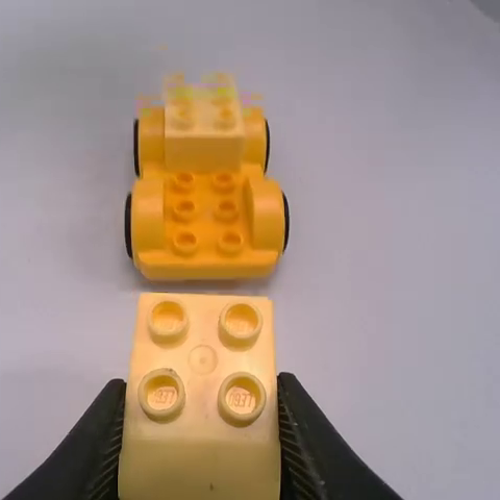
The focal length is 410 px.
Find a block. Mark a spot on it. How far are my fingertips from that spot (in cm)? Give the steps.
Where the fingertips would meet: pixel (195, 401), depth ≈ 9.5 cm
Block: pixel (201, 429), depth ≈ 8.2 cm
Ahead = object depth - fingertip depth = 8.2 - 9.5 = -1.3 cm
Right of the fingertips ≈ 0.1 cm
Down from the fingertips ≈ 0.1 cm
Distance = √(ahead² + right² + down²) = √((-1.3)² + 0.1² + 0.1²) = 1.3 cm
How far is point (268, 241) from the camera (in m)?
0.147
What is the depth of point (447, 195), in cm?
19.8
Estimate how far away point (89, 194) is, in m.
0.191
